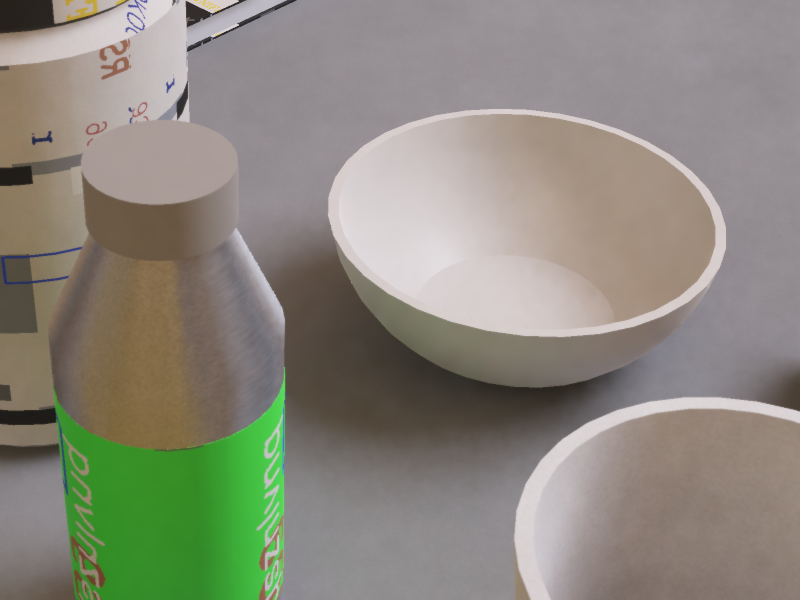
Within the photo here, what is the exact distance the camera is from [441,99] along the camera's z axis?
1.954 ft

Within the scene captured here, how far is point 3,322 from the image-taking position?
406 mm

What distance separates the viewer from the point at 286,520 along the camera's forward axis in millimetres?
423

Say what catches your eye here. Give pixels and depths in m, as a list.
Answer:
- bowl (524, 243): 0.514 m

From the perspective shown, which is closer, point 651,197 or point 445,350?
point 445,350

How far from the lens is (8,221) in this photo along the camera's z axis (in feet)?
1.27

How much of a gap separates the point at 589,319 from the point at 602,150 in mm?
55

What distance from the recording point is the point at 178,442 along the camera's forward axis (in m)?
0.33

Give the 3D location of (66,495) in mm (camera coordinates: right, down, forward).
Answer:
(-72, 43, 356)

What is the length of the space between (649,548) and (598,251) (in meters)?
0.21

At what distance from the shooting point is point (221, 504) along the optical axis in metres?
0.34

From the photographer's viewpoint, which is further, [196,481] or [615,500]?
[196,481]

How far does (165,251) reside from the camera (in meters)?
0.31

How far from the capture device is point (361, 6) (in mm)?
650

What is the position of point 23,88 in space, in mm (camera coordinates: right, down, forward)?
(-84, -47, 368)

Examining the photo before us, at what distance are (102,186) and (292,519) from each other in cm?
14.3

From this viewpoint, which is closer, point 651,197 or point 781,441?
point 781,441

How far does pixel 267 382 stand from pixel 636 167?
20.2 centimetres
